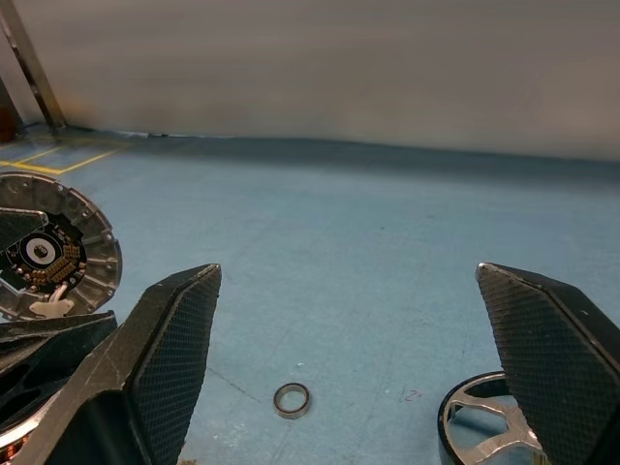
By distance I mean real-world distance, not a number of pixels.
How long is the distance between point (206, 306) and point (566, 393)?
0.08m

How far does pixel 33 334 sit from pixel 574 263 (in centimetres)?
33.8

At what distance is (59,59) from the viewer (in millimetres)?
754

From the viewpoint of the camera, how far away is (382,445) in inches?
7.10

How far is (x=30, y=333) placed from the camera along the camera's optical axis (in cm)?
9.5

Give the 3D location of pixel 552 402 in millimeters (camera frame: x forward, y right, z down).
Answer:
(73, 47, 33)

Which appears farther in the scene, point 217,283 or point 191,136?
point 191,136

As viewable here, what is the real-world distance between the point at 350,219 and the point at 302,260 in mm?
79

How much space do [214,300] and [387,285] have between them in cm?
20.8

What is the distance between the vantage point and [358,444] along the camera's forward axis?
18.2 cm

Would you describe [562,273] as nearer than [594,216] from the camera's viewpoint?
Yes

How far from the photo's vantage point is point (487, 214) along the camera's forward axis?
36.7 centimetres

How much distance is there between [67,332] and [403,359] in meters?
0.18

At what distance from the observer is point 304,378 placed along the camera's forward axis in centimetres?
22.1

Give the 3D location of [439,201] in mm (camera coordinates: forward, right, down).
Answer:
(397, 138, -32)

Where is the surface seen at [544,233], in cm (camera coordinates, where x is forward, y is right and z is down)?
(33.1, 20.8, 0.1)

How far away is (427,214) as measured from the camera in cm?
37.7

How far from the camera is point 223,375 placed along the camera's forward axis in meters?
0.23

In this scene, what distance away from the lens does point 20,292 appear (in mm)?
187

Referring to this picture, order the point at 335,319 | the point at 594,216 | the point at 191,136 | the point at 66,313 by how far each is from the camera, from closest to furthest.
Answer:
the point at 66,313
the point at 335,319
the point at 594,216
the point at 191,136

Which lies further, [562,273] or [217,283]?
[562,273]

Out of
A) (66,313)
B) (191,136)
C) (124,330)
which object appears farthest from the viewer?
(191,136)
